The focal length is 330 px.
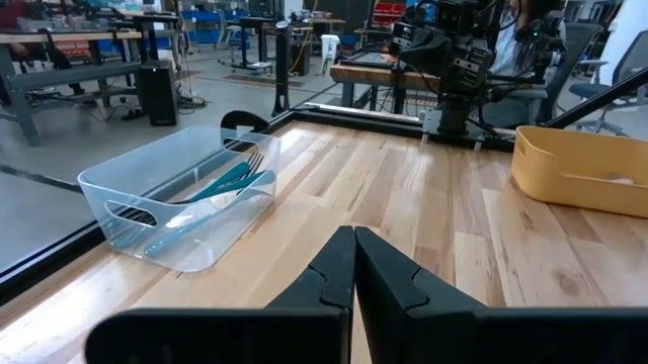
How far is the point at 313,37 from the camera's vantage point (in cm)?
547.1

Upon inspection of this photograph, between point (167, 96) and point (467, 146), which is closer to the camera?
point (467, 146)

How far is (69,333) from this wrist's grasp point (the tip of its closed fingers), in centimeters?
26.5

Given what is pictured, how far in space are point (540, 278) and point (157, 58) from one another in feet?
14.79

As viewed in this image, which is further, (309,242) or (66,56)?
(66,56)

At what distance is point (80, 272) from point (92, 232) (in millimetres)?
48

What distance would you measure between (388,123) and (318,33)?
5.20m

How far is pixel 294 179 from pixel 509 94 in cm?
158.9

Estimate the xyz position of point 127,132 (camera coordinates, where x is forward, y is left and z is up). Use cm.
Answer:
(312.8, 191.3, 49.7)

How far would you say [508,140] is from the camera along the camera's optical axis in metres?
0.68

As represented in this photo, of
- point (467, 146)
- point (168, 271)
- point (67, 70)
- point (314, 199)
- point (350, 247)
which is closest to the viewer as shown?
point (350, 247)

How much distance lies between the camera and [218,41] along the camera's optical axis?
5816 mm

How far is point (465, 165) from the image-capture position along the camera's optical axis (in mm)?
598

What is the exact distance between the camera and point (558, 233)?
0.41m

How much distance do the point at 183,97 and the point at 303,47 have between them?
220.7 cm

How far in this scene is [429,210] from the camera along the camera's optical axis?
446 millimetres

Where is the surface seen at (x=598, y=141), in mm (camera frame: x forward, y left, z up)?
(543, -457, 73)

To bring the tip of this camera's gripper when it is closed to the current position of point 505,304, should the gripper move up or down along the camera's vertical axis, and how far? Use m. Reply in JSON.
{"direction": "down", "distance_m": 0.092}

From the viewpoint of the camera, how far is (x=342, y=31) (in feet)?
16.87

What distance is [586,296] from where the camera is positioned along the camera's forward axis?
1.030 ft

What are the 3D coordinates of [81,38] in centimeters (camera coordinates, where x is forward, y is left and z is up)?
(291.2, 219.6, 131.0)

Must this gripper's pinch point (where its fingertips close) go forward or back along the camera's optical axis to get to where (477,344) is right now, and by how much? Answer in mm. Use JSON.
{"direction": "back", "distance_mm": 72}

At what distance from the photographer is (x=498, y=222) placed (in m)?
0.43

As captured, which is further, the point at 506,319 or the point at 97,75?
the point at 97,75

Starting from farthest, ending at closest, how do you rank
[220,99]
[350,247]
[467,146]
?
[220,99], [467,146], [350,247]

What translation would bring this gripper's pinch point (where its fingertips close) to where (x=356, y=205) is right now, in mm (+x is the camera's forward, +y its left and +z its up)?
(340, -32, -10)

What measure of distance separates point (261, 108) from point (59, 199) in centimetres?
241.8
